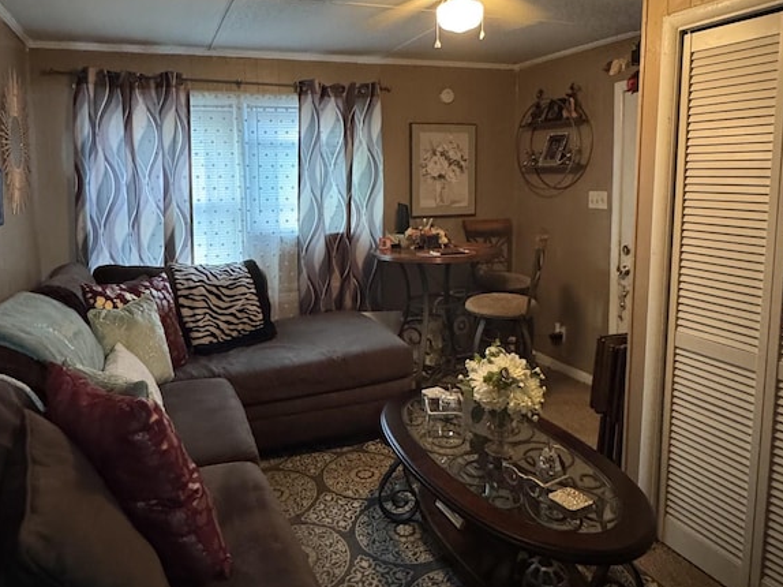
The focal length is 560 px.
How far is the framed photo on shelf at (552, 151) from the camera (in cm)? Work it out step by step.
Opposite edges: (554, 132), (554, 166)
True span ≈ 24.7 cm
Apparent span = 166 − 132 = 34 px
Distance from the camera = focal length × true span / apparent span = 560 × 24.7 / 34 = 406.8 cm
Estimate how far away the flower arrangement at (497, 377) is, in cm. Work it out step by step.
Opposite edges: (459, 379), (544, 379)
True span ≈ 28.1 cm
Apparent span = 544 − 459 = 85 px
Distance from the camera = focal length × true span / apparent span = 560 × 28.1 / 85 = 185.1 cm
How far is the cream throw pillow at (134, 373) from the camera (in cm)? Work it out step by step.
Opposite edges: (105, 363), (162, 396)
True span ≈ 24.9 cm
Apparent span = √((162 − 105)² + (396 − 363)²) = 66 px
Distance from the camera = focal length × true span / apparent span = 560 × 24.9 / 66 = 211.3 cm
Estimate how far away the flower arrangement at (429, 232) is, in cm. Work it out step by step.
Opposite edges: (402, 241), (449, 243)
True span ≈ 34.0 cm
Apparent span = √((449 − 402)² + (243 − 241)²) = 47 px
Distance from the camera = focal length × true span / apparent span = 560 × 34.0 / 47 = 405.1 cm
